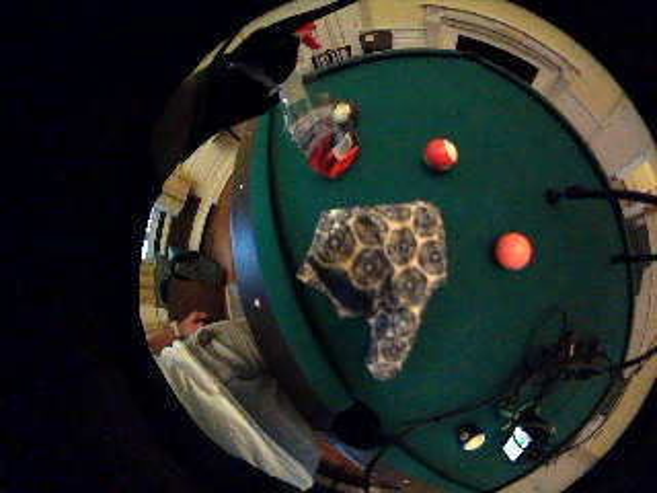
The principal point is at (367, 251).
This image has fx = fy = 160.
Question: Is the spot at pixel (473, 284) more distant from the camera than 420 mm? Reply YES or NO.
Answer: NO

Question: Is the spot at pixel (483, 288) more distant from the camera than 130 mm? Reply YES or NO.
Answer: YES

Question: Is the spot at pixel (343, 298) more distant from the camera than 100 mm? Reply YES or NO.
Answer: YES

Question: Is the spot at pixel (495, 266) more distant from the camera than 120 mm? Reply YES or NO.
Answer: YES

Question: Is the spot at pixel (501, 251) more distant from the camera than 400 mm? Reply YES or NO.
Answer: NO

Question: Is the spot at pixel (378, 290) more distant from the camera than 300 mm? Reply YES or NO.
Answer: NO

Question: Where along the depth axis is the spot at pixel (473, 321), counting from the camera in millimeters?
Answer: It's 202 mm away.

Question: Measure the straight-line distance from the spot at pixel (473, 321) to the spot at pixel (473, 284). Measure in millimeters.
Answer: Roughly 60 mm in a straight line.

